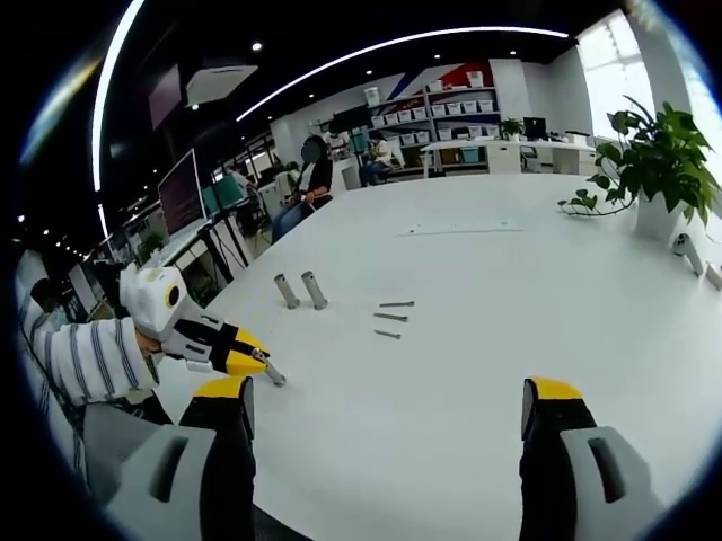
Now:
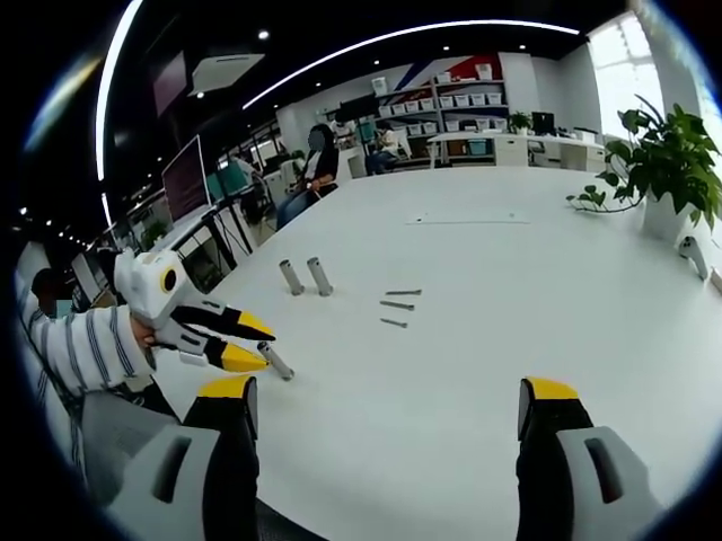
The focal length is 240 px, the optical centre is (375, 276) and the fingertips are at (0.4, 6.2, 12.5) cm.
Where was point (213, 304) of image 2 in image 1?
[212, 320]
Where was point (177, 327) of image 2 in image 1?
[182, 338]
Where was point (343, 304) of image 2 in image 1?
[337, 317]
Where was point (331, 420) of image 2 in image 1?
[325, 428]
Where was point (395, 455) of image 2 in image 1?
[390, 463]
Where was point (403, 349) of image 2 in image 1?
[397, 360]
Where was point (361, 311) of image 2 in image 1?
[355, 324]
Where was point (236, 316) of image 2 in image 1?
[234, 332]
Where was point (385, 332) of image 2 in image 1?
[378, 344]
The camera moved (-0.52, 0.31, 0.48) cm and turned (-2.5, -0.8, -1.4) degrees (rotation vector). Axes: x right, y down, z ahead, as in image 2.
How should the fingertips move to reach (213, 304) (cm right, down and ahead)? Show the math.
Match in image 1: (212, 320)
Lens distortion: too large to triangulate
Depth ≈ 23.1 cm
Right of the camera ≈ -18.8 cm
Down from the camera ≈ 3.3 cm
From the fingertips = (right, down, depth) - fingertips = (-18.8, 3.3, 23.1) - (0.4, 6.2, 12.5) = (-19.2, -2.9, 10.6) cm
Between the fingers? no
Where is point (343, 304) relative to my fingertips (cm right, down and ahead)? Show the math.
Match in image 1: (337, 317)
Lens distortion: small
With the camera's turn undone = (337, 317) rotated by (2.5, 0.8, 1.4) degrees = (340, 305)
Disparity in x = 340 - 343 = -3 px, too small to triangulate
Depth ≈ 36.1 cm
Right of the camera ≈ -4.9 cm
Down from the camera ≈ 4.4 cm
From the fingertips = (right, down, depth) - fingertips = (-4.9, 4.4, 36.1) - (0.4, 6.2, 12.5) = (-5.3, -1.8, 23.6) cm
Between the fingers? no
